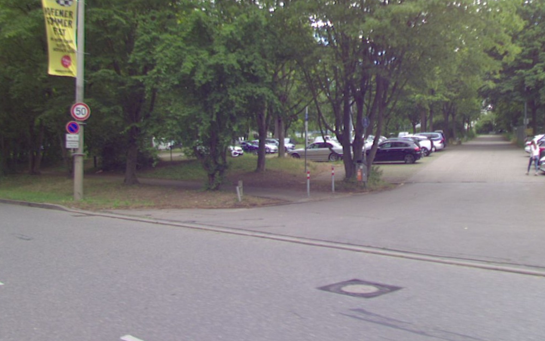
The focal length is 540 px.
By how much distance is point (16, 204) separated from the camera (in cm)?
2082

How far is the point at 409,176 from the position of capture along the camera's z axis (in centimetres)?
2597

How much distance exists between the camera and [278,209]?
1645 centimetres

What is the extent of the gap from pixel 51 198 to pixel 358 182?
1156 cm

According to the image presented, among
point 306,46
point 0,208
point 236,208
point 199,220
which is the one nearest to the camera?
point 199,220

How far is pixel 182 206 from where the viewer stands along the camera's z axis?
17851 millimetres

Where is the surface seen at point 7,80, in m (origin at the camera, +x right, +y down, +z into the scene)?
(-12.19, -4.08, 26.46)

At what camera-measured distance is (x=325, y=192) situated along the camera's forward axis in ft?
69.3

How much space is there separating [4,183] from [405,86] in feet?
73.7

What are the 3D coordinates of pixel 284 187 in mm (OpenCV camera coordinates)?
(561, 714, 23510)

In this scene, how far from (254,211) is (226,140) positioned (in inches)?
133

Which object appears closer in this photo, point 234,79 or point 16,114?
point 234,79

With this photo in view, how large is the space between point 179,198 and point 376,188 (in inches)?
290

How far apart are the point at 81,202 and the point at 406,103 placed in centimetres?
1308

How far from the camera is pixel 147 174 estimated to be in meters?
34.3

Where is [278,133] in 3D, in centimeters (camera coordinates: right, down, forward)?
(43, -228, 3386)

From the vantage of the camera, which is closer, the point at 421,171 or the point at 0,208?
the point at 0,208

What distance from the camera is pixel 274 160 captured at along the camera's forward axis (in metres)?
33.1

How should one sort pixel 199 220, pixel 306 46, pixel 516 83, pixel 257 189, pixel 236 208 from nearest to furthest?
pixel 199 220 < pixel 236 208 < pixel 306 46 < pixel 257 189 < pixel 516 83

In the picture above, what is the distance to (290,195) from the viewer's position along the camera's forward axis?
1994 centimetres

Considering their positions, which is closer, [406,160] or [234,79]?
[234,79]

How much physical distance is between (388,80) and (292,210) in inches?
324

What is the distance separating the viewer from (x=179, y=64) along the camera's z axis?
18.1m
